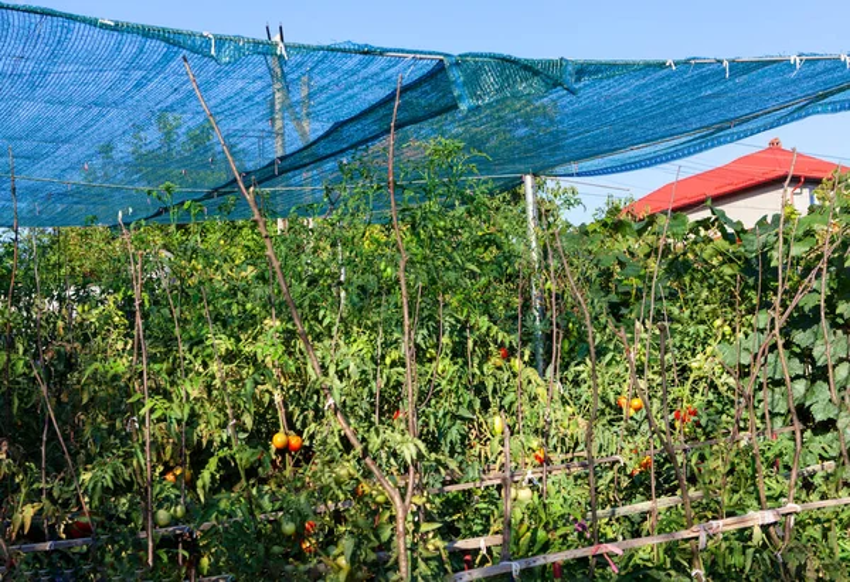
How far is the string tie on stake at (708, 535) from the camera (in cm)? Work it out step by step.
Edges: (703, 523), (703, 549)
Physical size ≈ 7.2 cm
Apparent size = 549 - 523 = 26 px
Focal length ≈ 980 px
Distance = focal length · physical size / apparent size = 980 · 7.2 / 26 = 271.4 cm
